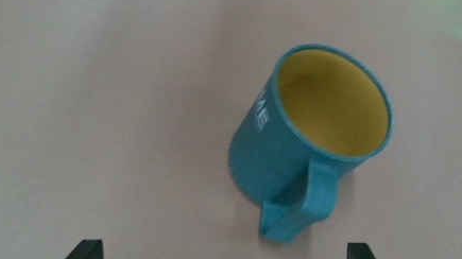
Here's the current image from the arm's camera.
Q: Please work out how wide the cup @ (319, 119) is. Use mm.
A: approximately 68 millimetres
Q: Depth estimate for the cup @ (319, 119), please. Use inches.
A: approximately 12 inches
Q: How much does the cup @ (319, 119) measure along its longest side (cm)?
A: approximately 12 centimetres
